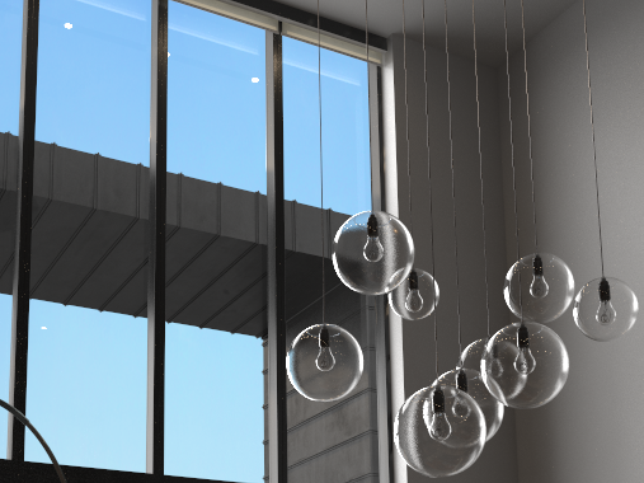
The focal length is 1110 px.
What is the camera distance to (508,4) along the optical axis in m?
8.47

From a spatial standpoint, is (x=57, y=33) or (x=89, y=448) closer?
(x=89, y=448)

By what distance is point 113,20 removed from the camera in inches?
310

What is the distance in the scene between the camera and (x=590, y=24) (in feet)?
27.1

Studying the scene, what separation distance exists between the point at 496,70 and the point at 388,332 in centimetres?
243

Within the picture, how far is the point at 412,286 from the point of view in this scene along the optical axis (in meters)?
3.62

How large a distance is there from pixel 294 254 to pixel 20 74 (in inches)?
81.9

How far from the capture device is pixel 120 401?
6843 mm

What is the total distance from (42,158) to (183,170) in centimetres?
95

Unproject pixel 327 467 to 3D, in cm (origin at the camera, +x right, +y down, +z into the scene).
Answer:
(4, 149, 738)

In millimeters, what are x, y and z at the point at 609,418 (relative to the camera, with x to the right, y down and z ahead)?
(1861, 1123, 7150)

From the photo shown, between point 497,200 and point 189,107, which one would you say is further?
point 497,200

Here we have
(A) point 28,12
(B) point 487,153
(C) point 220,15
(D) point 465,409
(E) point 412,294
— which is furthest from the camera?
(B) point 487,153

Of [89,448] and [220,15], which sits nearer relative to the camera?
[89,448]

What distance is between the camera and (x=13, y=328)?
666 centimetres

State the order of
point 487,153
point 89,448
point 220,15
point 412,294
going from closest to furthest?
point 412,294
point 89,448
point 220,15
point 487,153

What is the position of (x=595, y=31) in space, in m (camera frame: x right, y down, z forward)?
(1.87, -1.39, 8.19)

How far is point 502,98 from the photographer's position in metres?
9.01

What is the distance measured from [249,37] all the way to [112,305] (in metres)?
2.37

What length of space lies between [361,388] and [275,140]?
5.91ft

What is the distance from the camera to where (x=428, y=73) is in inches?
346

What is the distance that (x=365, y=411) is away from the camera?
7705mm

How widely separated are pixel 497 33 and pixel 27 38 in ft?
11.2
